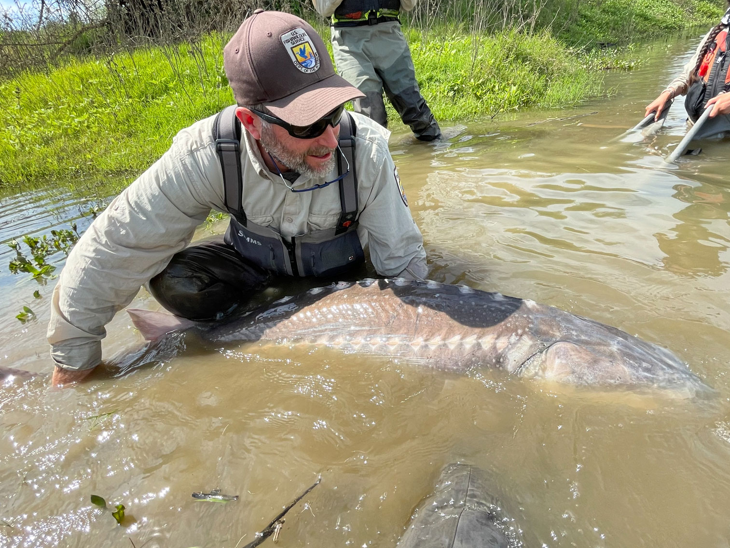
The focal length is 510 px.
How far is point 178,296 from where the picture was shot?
2.88 m

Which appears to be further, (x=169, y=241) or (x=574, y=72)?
(x=574, y=72)

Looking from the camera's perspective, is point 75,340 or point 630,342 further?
point 75,340

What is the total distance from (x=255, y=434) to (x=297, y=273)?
1.15m

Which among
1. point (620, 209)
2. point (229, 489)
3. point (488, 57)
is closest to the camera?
point (229, 489)

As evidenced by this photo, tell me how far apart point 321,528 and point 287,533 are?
0.10m

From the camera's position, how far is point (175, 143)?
2.54m

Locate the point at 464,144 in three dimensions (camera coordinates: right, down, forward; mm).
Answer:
(1125, -1448, 5653)

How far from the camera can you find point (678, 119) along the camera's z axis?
579 cm

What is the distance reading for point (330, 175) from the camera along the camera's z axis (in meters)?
2.50

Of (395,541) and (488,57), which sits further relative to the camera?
(488,57)

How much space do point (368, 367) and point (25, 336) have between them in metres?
2.15

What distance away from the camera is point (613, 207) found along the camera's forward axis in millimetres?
3623

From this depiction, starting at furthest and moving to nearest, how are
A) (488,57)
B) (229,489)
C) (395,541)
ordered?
1. (488,57)
2. (229,489)
3. (395,541)

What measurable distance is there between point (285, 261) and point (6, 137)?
6471mm

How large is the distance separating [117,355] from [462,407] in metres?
1.89

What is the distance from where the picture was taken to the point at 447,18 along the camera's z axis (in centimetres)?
983

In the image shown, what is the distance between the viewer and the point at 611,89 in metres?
7.89

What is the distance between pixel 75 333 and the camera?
2541mm

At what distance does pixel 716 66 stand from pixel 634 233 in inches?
99.9

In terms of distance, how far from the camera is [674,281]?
2.66 m

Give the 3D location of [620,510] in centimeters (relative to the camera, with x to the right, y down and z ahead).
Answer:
(78, 72, 152)

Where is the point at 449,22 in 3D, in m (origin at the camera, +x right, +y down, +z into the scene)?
(1.62, -4.76, 9.61)
